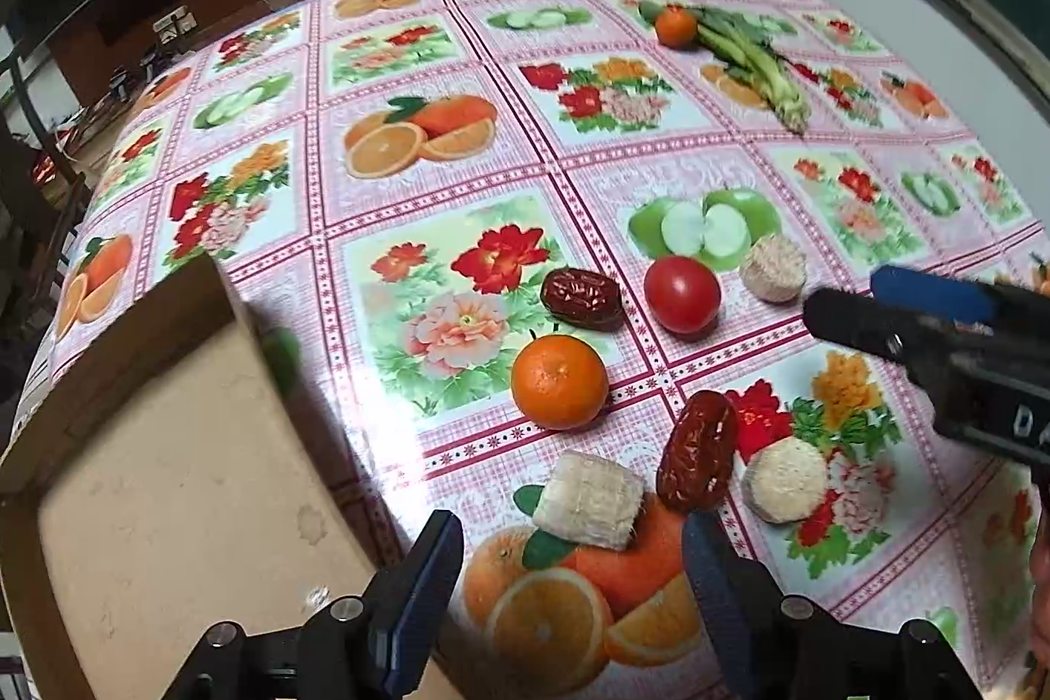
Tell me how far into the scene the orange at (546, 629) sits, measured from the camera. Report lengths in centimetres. Roughly 14.8 cm from the viewpoint.
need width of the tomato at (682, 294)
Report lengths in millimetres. About 30 mm across.
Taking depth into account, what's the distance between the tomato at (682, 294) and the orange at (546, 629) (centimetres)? It comes to 13.4 cm.
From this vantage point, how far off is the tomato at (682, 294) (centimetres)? I'd say 16.9 cm.
